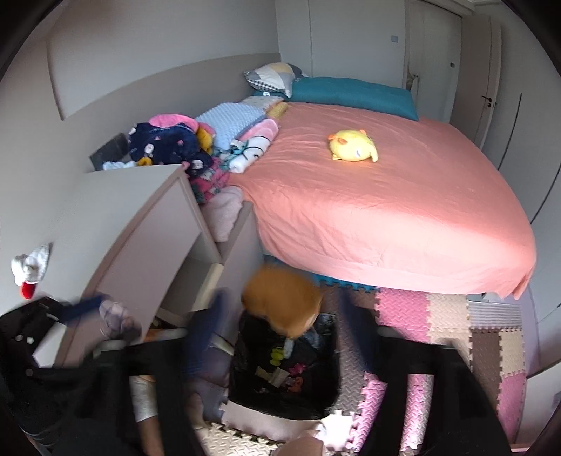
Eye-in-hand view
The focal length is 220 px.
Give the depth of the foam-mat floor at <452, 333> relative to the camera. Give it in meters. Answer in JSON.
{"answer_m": 0.734}
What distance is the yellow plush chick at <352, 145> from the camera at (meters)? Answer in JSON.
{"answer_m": 0.797}
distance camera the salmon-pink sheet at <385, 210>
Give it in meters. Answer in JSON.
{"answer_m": 0.672}
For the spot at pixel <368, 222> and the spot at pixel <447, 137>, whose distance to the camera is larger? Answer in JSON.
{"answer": "spot at pixel <447, 137>"}
